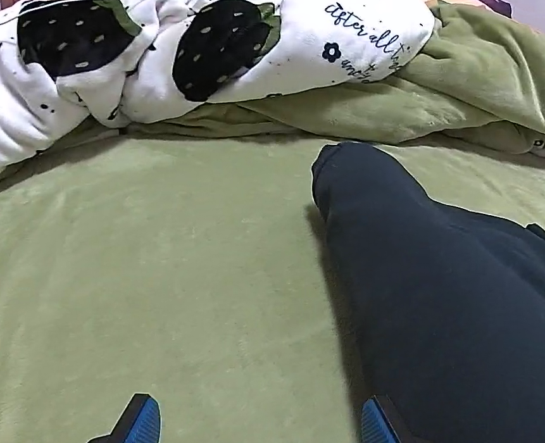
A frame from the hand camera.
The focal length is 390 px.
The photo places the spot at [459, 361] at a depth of 15 cm.
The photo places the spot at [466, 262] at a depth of 19 cm.
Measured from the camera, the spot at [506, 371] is 14 cm away.
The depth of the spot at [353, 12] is 46 cm.
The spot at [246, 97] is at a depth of 50 cm.
